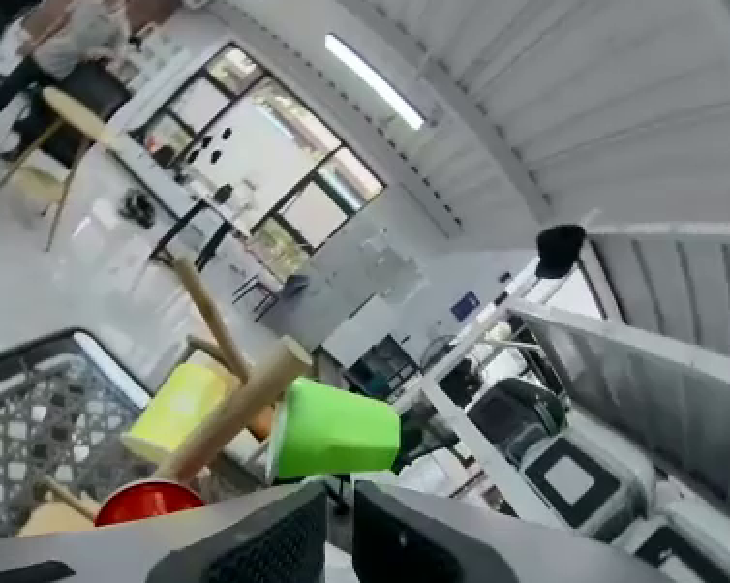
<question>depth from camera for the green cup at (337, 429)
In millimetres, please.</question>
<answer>153</answer>
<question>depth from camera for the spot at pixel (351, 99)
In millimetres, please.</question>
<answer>3940</answer>
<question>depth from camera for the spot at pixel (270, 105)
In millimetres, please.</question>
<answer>4140</answer>
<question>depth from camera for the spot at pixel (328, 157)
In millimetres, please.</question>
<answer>4307</answer>
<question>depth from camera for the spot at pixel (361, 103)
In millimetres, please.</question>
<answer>3844</answer>
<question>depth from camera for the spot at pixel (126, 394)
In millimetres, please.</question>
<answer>386</answer>
